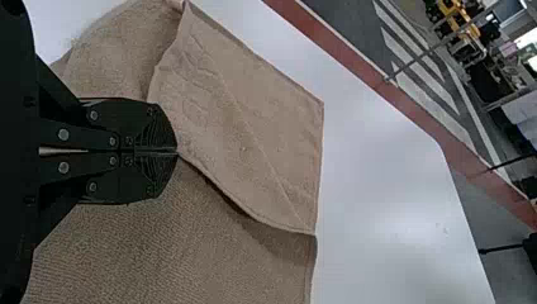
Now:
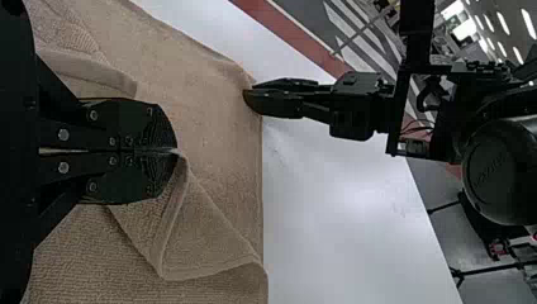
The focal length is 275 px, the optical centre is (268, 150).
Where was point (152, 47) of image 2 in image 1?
[249, 68]
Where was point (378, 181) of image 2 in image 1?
[421, 197]
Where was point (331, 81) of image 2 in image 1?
[383, 104]
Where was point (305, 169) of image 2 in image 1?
[355, 174]
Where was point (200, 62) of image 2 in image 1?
[280, 81]
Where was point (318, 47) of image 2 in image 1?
[372, 71]
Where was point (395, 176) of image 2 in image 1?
[440, 197]
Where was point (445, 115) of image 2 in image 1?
moved
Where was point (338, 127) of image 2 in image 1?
moved
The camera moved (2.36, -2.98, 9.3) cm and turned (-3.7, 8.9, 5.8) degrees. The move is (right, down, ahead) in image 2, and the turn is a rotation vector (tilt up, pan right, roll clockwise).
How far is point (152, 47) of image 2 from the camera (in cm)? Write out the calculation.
In image 1: (249, 68)
Lens distortion: small
Corrected for the turn = (249, 68) rotated by (3.7, -8.9, -5.8) degrees = (195, 51)
Shift in x = 195 - 152 = 43 px
Pixels from centre = 195 - 268 = -73 px
Depth = (focal length * move right - pixels from centre * move ahead) / shift = (275 * 2.36 - (-73) * 9.3) / 43 = (649 - (-678.9)) / 43 = 1327.9 / 43 = 30.9 cm
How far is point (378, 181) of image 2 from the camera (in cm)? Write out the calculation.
In image 1: (421, 197)
Lens distortion: small
Corrected for the turn = (421, 197) rotated by (3.7, -8.9, -5.8) degrees = (371, 164)
Shift in y = 164 - 181 = -17 px
Pixels from centre = 164 - 150 = 14 px
Depth = (focal length * move down - pixels from centre * move ahead) / shift = (275 * (-2.98) - 14 * 9.3) / (-17) = (-819.5 - 130.2) / (-17) = -949.7 / (-17) = 55.9 cm
